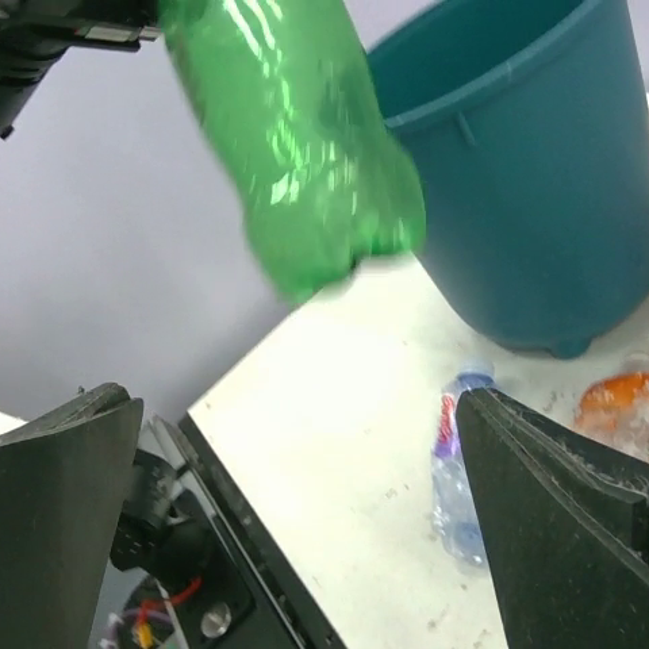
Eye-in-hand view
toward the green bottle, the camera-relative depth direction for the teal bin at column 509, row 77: closer
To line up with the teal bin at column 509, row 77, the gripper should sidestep right.
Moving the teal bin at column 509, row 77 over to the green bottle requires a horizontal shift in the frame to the left.
